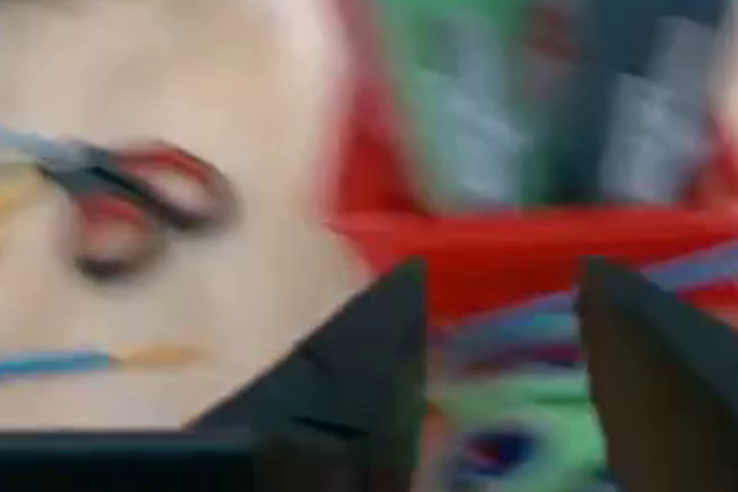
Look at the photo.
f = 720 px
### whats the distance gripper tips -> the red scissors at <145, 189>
Approximately 25.9 centimeters.

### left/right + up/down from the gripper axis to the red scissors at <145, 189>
14.2 centimeters to the left, 7.1 centimeters down.

